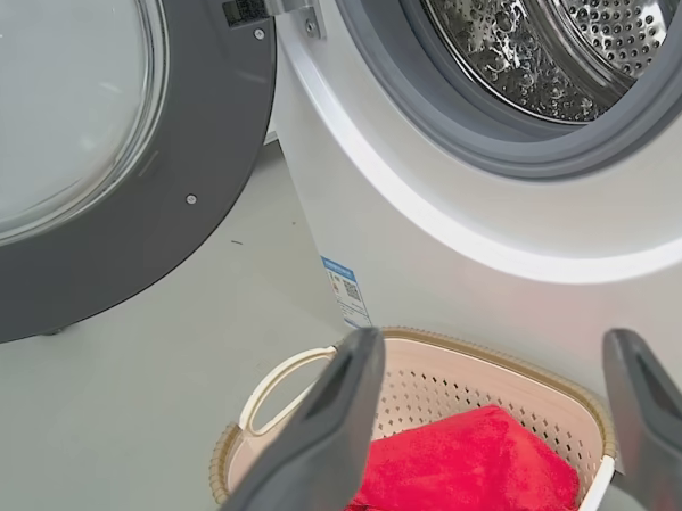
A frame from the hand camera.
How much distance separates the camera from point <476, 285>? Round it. approx. 0.46 metres
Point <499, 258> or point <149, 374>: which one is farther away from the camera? point <149, 374>
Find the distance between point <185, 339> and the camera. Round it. approx. 0.88 metres
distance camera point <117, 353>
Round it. approx. 0.89 metres
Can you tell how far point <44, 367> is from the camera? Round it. approx. 0.90 metres
